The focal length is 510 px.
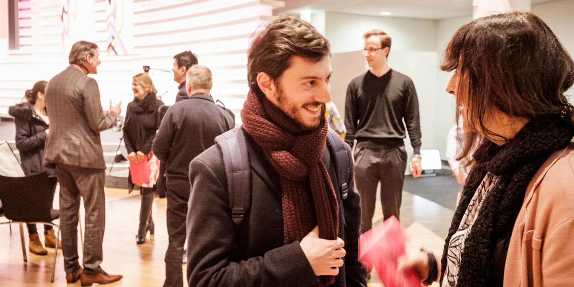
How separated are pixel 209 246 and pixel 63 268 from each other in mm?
4062

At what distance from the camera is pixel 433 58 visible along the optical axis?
936 cm

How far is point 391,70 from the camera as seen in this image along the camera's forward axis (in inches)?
166

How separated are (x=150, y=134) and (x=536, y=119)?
4806 mm

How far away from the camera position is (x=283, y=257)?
1.33 metres

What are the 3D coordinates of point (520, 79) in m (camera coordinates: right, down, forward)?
(0.54, -0.15, 1.15)

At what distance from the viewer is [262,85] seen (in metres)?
1.46

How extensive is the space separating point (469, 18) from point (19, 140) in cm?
866

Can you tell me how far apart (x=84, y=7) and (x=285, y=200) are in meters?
8.24

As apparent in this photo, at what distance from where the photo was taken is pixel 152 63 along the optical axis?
836 cm

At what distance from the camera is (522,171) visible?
113 cm

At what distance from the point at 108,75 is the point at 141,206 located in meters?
4.76

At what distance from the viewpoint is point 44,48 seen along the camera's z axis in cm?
1059

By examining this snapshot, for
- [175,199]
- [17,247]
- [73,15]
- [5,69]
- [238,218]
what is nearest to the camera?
[238,218]

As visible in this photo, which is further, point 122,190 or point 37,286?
point 122,190

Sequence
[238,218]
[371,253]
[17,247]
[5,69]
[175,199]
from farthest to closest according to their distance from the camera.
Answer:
[5,69]
[17,247]
[175,199]
[371,253]
[238,218]

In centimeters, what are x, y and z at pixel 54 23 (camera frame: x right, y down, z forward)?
(-472, -245, 1047)

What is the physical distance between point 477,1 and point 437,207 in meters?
3.14

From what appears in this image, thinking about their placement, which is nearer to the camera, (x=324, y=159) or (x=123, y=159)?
(x=324, y=159)

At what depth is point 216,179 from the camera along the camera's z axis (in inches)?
53.3

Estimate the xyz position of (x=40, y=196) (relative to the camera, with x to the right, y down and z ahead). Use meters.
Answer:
(-2.11, 0.45, 4.40)

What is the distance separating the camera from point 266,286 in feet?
4.31

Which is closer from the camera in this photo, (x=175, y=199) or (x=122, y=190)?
(x=175, y=199)
